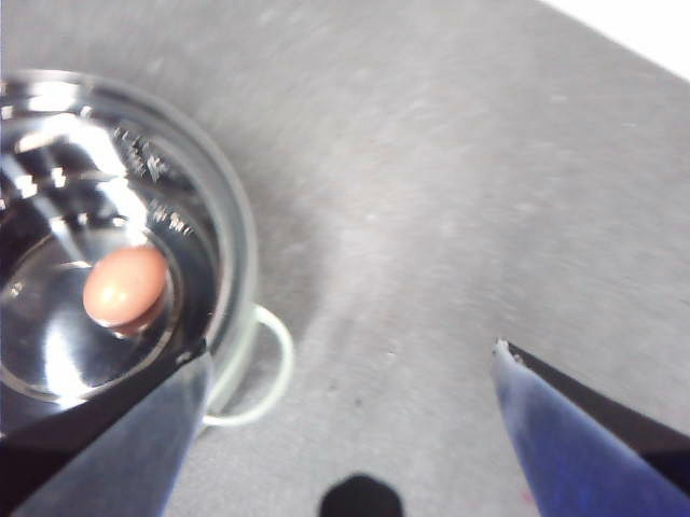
* **the egg distance along gripper axis (cm):** 21.3
* **the egg sideways correction (cm):** left by 16.9
